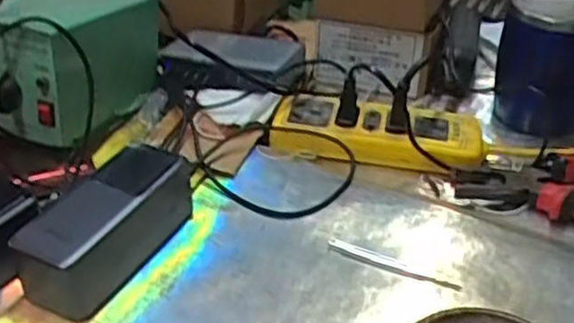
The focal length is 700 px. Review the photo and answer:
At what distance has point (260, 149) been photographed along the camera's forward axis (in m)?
0.59

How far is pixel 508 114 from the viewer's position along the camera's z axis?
2.124ft

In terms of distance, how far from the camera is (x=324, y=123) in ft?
1.93

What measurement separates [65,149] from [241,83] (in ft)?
0.54

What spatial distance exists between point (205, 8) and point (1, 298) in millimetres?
381

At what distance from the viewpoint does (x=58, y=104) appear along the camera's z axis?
0.53 m

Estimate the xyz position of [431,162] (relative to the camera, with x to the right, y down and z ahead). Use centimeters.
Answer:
(11.8, 0.1, 57.3)

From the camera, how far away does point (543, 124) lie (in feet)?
2.05

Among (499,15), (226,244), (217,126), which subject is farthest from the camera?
(499,15)

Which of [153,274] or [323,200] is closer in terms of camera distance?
[153,274]

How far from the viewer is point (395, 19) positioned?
746 millimetres

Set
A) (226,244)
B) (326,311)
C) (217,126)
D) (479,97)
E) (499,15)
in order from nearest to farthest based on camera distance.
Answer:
(326,311) → (226,244) → (217,126) → (479,97) → (499,15)

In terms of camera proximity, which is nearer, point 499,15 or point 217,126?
point 217,126

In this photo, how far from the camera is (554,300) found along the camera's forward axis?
0.46 m

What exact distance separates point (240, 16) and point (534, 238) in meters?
0.36

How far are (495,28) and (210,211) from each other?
0.47 m

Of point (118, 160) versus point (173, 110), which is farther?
point (173, 110)

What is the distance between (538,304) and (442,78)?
23.9cm

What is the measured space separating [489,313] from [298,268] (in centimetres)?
12.7

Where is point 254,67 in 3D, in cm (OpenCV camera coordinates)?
(-2.9, -8.3, 61.5)

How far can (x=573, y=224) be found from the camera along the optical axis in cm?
52.9

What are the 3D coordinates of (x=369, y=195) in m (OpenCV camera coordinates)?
(0.064, 0.026, 0.538)

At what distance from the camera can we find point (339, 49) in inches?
26.48
